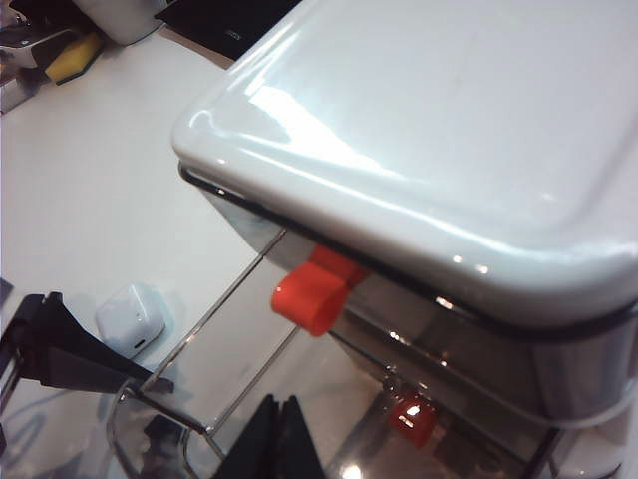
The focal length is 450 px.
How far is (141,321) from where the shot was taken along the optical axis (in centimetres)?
30.8

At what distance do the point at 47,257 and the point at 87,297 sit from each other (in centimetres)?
10.7

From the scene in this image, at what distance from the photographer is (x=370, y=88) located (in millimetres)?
110

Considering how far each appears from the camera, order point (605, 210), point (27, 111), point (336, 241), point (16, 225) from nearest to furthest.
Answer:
point (605, 210), point (336, 241), point (16, 225), point (27, 111)

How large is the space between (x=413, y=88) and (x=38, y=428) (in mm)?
342

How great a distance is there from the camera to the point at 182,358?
29.8 cm

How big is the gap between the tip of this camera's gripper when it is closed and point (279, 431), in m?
0.007

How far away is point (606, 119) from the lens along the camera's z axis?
77 mm

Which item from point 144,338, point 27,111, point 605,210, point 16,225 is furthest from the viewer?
point 27,111

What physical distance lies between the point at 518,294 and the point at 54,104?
898 mm

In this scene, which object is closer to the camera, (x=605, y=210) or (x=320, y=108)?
(x=605, y=210)

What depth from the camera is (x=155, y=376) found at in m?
0.267

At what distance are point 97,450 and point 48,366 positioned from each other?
70 millimetres

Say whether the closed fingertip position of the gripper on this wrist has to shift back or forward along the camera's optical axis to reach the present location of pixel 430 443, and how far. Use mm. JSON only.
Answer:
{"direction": "forward", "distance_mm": 111}

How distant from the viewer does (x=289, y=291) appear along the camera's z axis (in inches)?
4.28

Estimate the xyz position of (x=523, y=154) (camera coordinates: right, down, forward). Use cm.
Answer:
(3.5, -1.5, 7.9)

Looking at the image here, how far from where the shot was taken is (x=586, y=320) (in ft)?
0.221

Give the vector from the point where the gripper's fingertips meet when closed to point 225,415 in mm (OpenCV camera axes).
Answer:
(-47, 64, 163)

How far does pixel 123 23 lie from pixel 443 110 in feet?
2.844

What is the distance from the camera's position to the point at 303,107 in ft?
0.377

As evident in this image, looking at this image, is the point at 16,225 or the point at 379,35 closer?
the point at 379,35

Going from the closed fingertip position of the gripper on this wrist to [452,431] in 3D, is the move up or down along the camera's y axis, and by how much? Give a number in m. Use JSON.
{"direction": "down", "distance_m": 0.051}

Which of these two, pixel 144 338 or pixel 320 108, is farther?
pixel 144 338

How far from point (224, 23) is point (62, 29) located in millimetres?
482

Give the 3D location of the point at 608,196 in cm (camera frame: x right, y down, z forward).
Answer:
(4.2, -0.6, 6.8)

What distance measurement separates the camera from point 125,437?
261mm

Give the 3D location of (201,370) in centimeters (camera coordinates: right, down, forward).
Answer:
(-7.7, 8.3, 28.6)
